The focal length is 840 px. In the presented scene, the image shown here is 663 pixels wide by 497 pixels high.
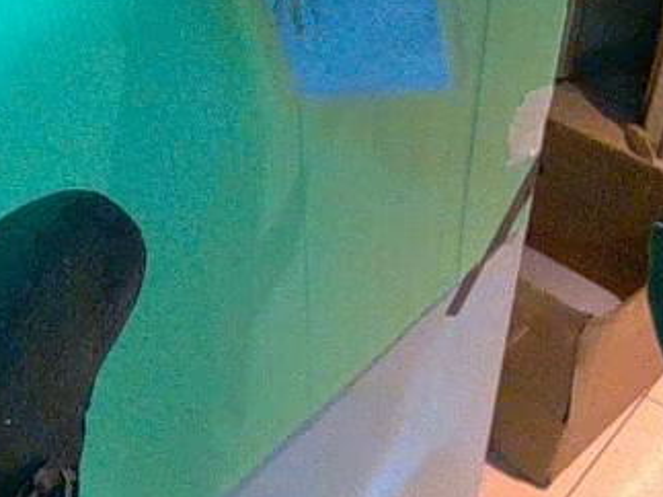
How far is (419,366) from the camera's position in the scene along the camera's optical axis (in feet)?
1.558

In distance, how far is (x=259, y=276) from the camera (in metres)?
0.306

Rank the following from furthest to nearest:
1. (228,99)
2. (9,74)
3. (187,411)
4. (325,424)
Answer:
1. (325,424)
2. (187,411)
3. (228,99)
4. (9,74)

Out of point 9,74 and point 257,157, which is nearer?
point 9,74

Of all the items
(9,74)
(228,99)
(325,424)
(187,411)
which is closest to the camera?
(9,74)

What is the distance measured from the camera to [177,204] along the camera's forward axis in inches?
9.98

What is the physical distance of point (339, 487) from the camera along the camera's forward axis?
0.466 m

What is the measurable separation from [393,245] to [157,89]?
7.00 inches

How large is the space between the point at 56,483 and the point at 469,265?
40.0 centimetres

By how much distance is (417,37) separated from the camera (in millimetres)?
227

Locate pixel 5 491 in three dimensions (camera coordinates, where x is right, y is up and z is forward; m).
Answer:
(-0.027, -0.020, 0.070)

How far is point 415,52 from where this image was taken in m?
0.231

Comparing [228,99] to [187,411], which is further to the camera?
[187,411]

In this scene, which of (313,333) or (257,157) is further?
(313,333)

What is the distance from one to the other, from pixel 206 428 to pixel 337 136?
0.122 metres

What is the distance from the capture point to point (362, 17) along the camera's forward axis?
224 mm

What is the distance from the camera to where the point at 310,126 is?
0.288 metres

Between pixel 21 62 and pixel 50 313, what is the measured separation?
131 millimetres

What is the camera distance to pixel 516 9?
0.368 m

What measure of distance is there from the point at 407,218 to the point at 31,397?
313 mm

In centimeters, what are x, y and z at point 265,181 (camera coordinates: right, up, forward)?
(-2.2, 2.3, 28.3)

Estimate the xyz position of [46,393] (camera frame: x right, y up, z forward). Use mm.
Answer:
(-25, -13, 75)
